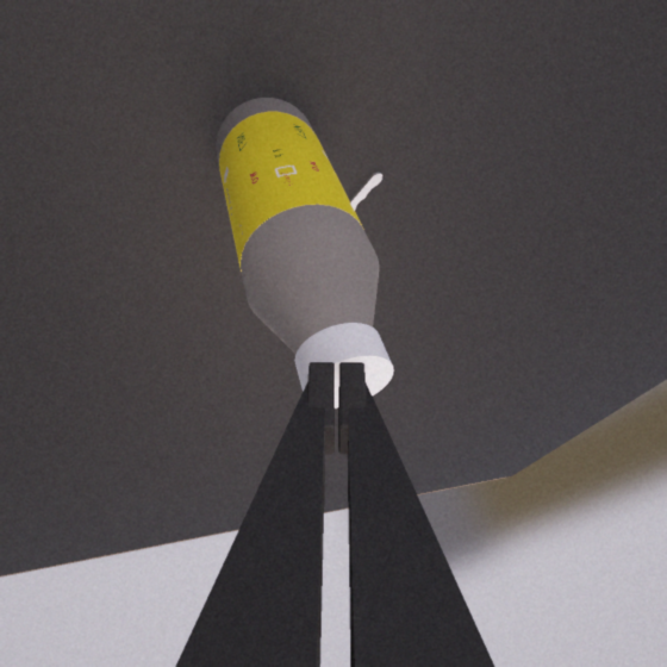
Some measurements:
The distance from the camera to the bottle at x=300, y=241 is five inches.
Out of point x=223, y=56 and point x=428, y=76, closest to the camera is point x=223, y=56.
From where the picture was taken, point x=291, y=132 is about seven inches away.
Along the camera's viewing axis, point x=365, y=219 is eleven inches out.
The camera depth at point x=249, y=478 is twenty-three inches.
The estimated depth of point x=351, y=234 from the camera is six inches.
The Euclidean distance from the bottle at x=300, y=241 to point x=249, y=478 measures twenty inches.
